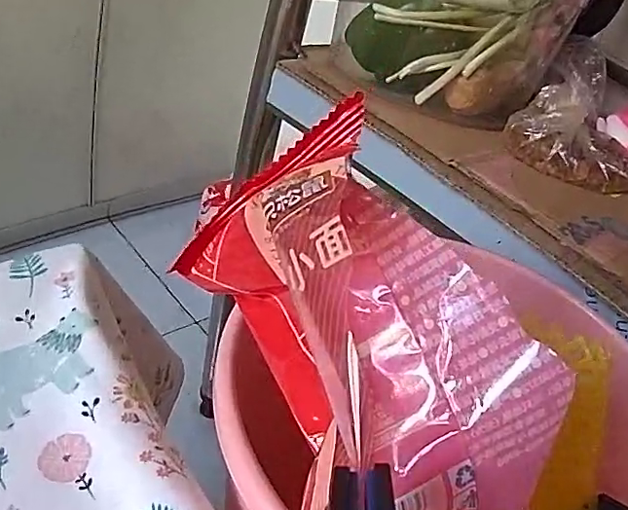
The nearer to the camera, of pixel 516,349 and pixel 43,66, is pixel 516,349.
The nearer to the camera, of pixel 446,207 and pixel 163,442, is pixel 163,442.
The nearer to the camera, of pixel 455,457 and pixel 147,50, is pixel 455,457.
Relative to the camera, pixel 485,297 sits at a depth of 15.0 cm.
